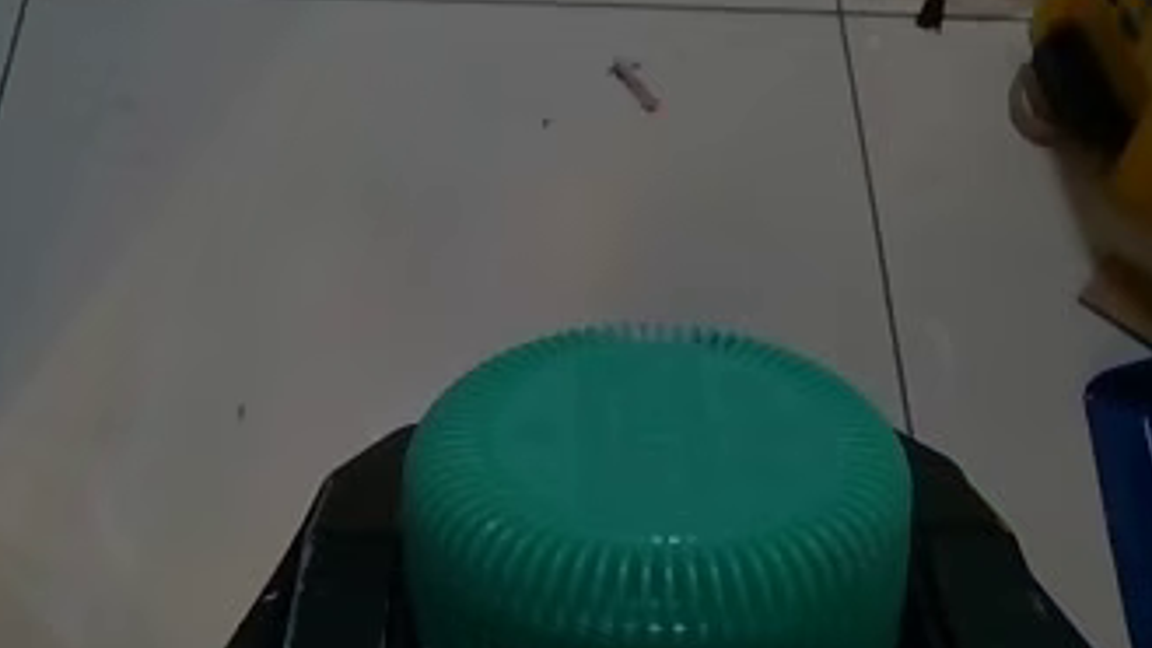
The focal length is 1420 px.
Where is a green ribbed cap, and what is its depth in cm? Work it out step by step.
Position in the image: (660, 520)
Edge pixels: (407, 567), (905, 567)
Size in the image = 905 - 407 = 498 px
Physical size ≈ 2.5 cm
Distance = focal length * physical size / size in the image = 1420 * 2.5 / 498 = 7.1 cm
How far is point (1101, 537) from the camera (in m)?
0.822
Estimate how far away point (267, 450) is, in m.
0.821
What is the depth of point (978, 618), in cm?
7.5
